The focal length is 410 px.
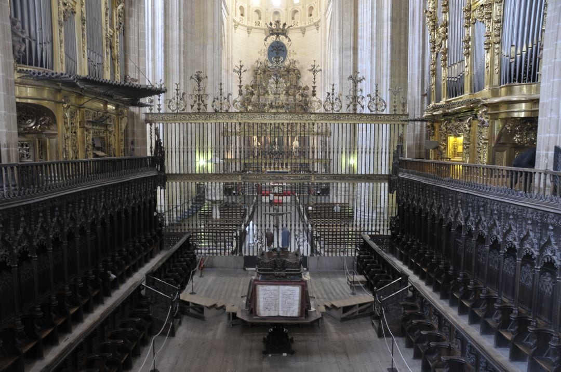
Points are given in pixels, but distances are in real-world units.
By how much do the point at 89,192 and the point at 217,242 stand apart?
25.2 ft

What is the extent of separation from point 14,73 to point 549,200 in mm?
10370

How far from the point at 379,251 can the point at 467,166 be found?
536cm

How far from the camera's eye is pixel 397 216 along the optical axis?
14422 mm

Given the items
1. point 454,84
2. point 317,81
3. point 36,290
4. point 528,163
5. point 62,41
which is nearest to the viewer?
point 36,290

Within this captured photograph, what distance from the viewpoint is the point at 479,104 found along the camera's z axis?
420 inches

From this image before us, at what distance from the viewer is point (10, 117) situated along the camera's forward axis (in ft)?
23.6

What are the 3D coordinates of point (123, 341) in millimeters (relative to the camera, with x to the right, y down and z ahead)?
(-3024, 2999, 7805)

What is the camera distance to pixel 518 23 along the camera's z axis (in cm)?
986

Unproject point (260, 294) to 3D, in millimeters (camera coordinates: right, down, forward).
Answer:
(-451, 2447, 9141)

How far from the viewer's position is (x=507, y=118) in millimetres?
10500

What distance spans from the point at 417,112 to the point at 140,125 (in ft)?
36.2

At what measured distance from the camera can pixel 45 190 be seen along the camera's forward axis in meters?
7.06

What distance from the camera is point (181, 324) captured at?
1054cm

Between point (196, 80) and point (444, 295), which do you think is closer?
point (444, 295)

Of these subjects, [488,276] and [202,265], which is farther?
[202,265]

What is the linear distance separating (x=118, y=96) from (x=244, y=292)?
7.64m

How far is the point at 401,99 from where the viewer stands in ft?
63.1

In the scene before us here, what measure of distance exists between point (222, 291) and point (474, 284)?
7.46 metres

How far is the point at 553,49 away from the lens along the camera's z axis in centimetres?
702

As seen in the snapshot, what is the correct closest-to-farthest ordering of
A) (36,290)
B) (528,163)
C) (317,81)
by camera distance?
(36,290) → (528,163) → (317,81)

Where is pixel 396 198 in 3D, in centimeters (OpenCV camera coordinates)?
(422, 45, 1476)

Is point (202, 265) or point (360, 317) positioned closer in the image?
point (360, 317)
